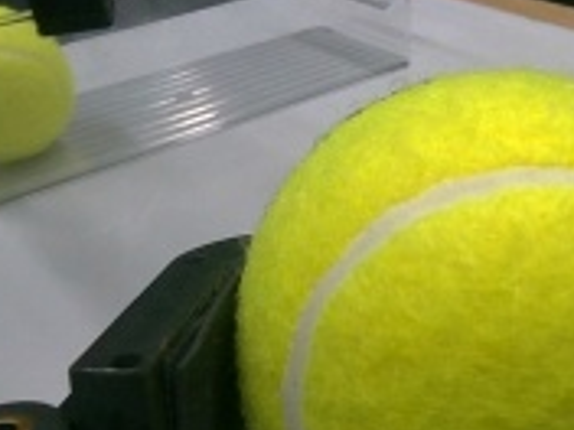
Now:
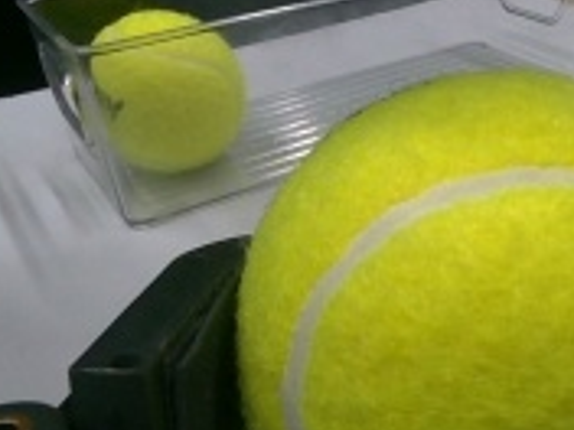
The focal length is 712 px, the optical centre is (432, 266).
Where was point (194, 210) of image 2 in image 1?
[26, 198]
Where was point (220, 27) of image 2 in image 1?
[35, 17]
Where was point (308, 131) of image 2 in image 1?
[140, 118]
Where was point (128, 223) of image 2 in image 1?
out of view
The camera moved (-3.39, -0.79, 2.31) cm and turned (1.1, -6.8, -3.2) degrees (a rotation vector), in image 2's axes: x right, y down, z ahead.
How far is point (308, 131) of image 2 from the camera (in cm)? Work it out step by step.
Same point in image 1: (140, 118)
Lens distortion: small
With the camera's turn undone = (140, 118) rotated by (-1.1, 6.8, 3.2) degrees = (243, 125)
Parallax in x = 243 - 308 = -65 px
Pixels from centre = 243 - 432 = -189 px
Depth = (focal length × move right - pixels from centre × move ahead) / parallax = (712 × (-3.39) - (-189) × 2.31) / (-65) = (-2413.68 - (-436.59)) / (-65) = -1977.09 / (-65) = 30.4 cm
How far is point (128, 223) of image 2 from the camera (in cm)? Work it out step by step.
Same point in image 1: out of view, so can't triangulate
Estimated depth ≈ 27.5 cm
